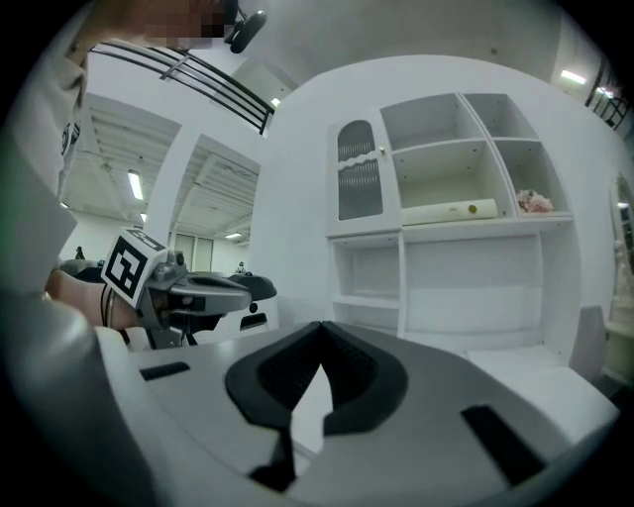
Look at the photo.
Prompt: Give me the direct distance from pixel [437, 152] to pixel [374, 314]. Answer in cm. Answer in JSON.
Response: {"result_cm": 76.5}

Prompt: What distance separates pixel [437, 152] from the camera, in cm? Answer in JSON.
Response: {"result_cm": 43.0}

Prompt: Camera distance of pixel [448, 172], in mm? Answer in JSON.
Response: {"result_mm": 509}

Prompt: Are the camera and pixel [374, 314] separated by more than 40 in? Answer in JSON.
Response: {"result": false}

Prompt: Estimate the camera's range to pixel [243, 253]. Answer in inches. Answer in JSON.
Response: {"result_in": 237.7}

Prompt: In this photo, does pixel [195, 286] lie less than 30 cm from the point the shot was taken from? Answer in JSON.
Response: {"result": true}

